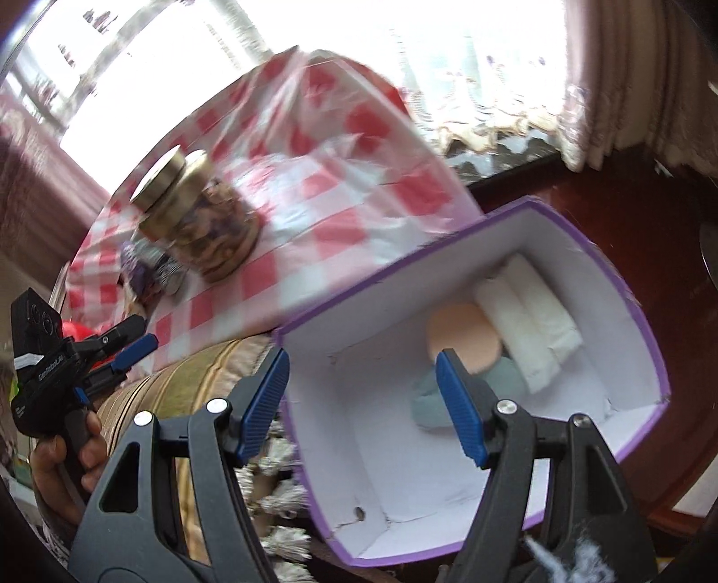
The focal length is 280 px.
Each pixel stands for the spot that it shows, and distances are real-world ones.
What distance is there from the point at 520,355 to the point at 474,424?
0.740 ft

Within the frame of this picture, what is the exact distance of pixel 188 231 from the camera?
0.288m

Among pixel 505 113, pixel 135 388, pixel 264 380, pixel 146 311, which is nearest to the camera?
pixel 264 380

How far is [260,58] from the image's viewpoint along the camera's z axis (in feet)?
1.795

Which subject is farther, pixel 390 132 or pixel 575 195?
pixel 575 195

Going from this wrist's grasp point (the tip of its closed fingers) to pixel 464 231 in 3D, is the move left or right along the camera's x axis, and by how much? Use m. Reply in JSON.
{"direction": "right", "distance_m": 0.095}

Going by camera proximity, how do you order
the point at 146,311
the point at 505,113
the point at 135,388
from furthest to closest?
the point at 505,113 > the point at 146,311 > the point at 135,388

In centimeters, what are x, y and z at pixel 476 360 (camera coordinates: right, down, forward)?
(12.0, 8.5, 26.4)

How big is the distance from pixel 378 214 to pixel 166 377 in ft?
1.011

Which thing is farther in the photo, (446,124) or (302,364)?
(446,124)

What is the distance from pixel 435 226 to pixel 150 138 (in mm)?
902

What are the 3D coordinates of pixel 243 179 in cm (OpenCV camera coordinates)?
(-23.5, -19.8, 48.7)

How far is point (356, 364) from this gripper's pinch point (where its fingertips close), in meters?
0.221

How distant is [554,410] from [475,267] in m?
0.194

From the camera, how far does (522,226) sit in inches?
10.14

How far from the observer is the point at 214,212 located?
30.5cm

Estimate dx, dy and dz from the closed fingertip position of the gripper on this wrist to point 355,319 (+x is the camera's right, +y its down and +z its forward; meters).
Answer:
(-0.009, 0.007, 0.170)

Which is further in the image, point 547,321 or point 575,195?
point 575,195

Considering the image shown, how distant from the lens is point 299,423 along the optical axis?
23.1 cm

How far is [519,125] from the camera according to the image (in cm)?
86.0

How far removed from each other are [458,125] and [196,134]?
874mm

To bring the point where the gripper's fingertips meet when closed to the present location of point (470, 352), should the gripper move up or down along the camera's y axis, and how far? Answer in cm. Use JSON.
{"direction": "down", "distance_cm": 4.1}

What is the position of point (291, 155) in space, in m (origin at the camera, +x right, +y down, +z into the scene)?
(-0.125, -0.220, 0.445)

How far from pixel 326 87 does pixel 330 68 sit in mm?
31

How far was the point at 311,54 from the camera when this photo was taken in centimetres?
30.1

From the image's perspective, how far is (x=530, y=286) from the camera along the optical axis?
0.277 meters

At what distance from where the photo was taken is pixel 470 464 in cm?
23.5
